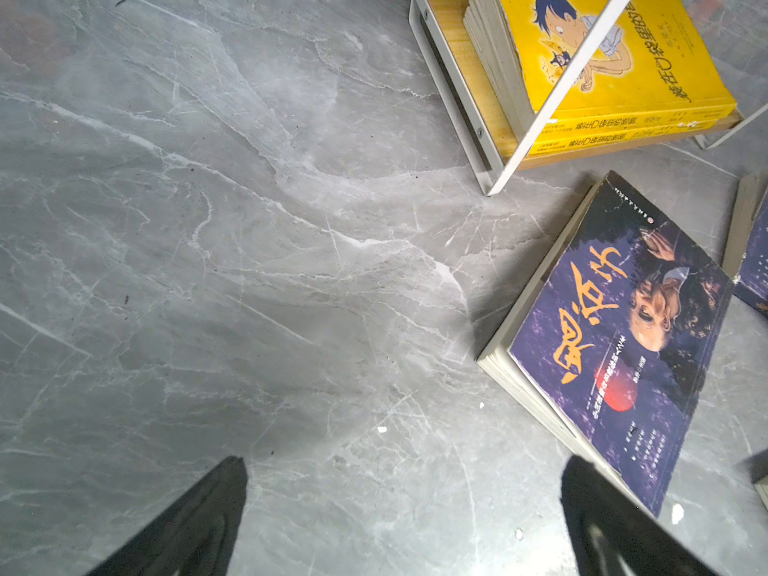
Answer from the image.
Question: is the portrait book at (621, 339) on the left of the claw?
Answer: No.

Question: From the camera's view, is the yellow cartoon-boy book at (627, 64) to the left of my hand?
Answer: No.

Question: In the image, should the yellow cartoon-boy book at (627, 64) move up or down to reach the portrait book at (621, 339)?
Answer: Down.

